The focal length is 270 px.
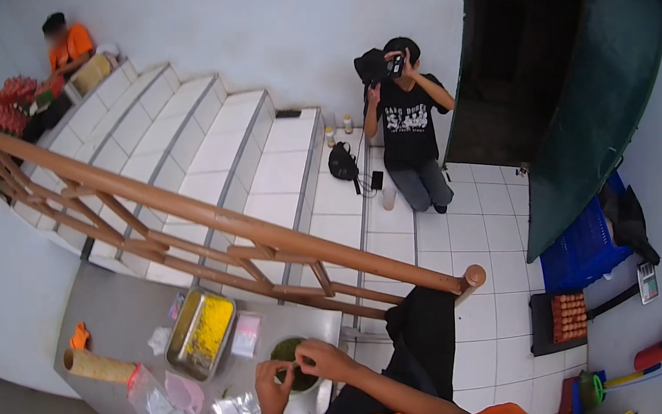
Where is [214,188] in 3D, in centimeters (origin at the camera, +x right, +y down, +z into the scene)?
(-54.0, -8.9, 118.1)

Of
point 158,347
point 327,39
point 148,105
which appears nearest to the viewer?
point 158,347

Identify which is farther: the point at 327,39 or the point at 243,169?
the point at 327,39

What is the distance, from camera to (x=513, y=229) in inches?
66.80

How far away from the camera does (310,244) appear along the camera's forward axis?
0.550 meters

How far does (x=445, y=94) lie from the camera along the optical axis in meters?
1.116

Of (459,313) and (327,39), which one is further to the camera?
(327,39)

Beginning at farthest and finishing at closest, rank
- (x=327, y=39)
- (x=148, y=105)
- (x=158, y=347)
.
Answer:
1. (x=327, y=39)
2. (x=148, y=105)
3. (x=158, y=347)

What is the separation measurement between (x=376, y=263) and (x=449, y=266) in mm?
1193

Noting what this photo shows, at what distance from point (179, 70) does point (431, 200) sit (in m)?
1.886

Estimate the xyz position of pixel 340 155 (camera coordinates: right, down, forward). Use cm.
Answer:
(5.9, -31.4, 163.9)

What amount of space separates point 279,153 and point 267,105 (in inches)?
13.30

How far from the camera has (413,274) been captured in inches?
24.12

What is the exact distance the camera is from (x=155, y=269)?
1.007 m

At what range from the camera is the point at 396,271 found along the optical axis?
600 mm

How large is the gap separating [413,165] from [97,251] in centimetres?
178.5

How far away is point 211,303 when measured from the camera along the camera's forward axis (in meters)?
0.846

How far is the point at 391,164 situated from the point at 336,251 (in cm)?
131.3

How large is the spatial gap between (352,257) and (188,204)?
35.4cm

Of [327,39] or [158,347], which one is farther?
[327,39]

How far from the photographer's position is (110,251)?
0.823m

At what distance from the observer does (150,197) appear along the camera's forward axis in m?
0.453

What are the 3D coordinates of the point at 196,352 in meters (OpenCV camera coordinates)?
(-0.454, 0.504, 0.753)
